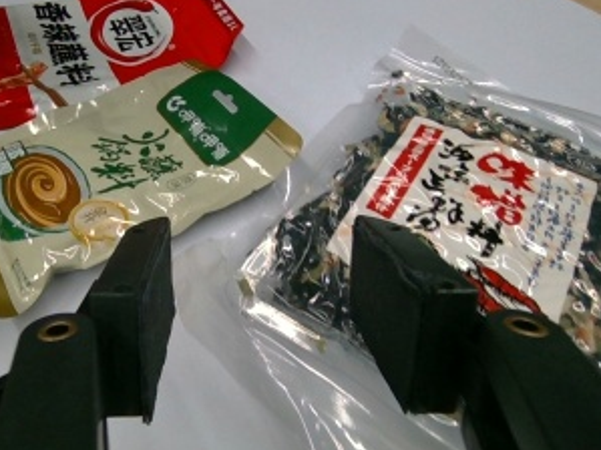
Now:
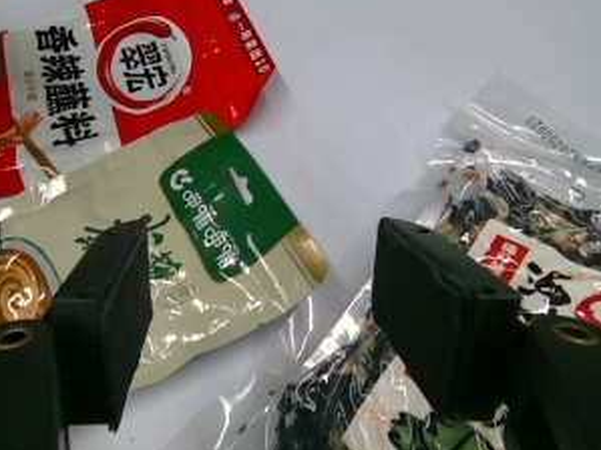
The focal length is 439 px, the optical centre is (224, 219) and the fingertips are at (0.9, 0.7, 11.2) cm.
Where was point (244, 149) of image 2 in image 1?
[226, 77]
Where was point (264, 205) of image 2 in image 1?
[247, 111]
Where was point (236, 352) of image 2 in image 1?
[236, 210]
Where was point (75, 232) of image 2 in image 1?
[90, 140]
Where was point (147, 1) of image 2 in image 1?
out of view
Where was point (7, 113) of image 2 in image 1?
[16, 61]
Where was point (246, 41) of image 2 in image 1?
[217, 10]
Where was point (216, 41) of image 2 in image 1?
[192, 12]
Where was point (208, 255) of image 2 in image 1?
[204, 152]
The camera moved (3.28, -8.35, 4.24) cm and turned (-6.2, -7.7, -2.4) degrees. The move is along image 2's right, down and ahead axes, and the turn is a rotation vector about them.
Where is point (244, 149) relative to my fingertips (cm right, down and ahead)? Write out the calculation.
In image 1: (226, 77)
Lens distortion: small
Corrected for the turn = (226, 77) rotated by (6.2, 7.7, 2.4) degrees = (294, 22)
Disparity in y = 22 − 149 = -127 px
Pixels from centre = 22 − 219 = -197 px
Depth = (focal length × move down − pixels from centre × move ahead) ÷ disparity = (439 × (-8.35) − (-197) × 4.24) ÷ (-127) = (-3665.65 − (-835.28)) ÷ (-127) = -2830.37 ÷ (-127) = 22.3 cm
Right of the camera = (x − centre x) × depth ÷ focal length = (244 − 224) × 22.3 ÷ 439 = 1.0 cm
Down from the camera = (y − centre y) × depth ÷ focal length = (149 − 219) × 22.3 ÷ 439 = -3.6 cm
Offset = (right, down, depth) − fingertips = (1.0, -3.6, 22.3) − (0.9, 0.7, 11.2) = (0.1, -4.3, 11.1) cm
Would the fingertips close on that exact spot? no
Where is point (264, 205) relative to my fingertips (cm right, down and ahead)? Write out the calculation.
In image 1: (247, 111)
Lens distortion: small
Corrected for the turn = (247, 111) rotated by (6.2, 7.7, 2.4) degrees = (315, 59)
Disparity in y = 59 − 205 = -146 px
Pixels from centre = 59 − 219 = -160 px
Depth = (focal length × move down − pixels from centre × move ahead) ÷ disparity = (439 × (-8.35) − (-160) × 4.24) ÷ (-146) = (-3665.65 − (-678.4)) ÷ (-146) = -2987.25 ÷ (-146) = 20.5 cm
Right of the camera = (x − centre x) × depth ÷ focal length = (264 − 224) × 20.5 ÷ 439 = 1.9 cm
Down from the camera = (y − centre y) × depth ÷ focal length = (205 − 219) × 20.5 ÷ 439 = -0.7 cm
Offset = (right, down, depth) − fingertips = (1.9, -0.7, 20.5) − (0.9, 0.7, 11.2) = (1.0, -1.4, 9.3) cm
Would the fingertips close on that exact spot? no
